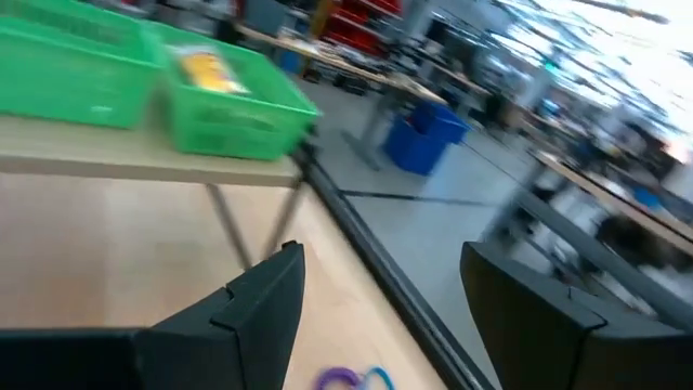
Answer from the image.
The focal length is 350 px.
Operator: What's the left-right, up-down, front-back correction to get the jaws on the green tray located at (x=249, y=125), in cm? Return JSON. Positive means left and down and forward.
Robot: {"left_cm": 8.9, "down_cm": -1.2, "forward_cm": 18.0}
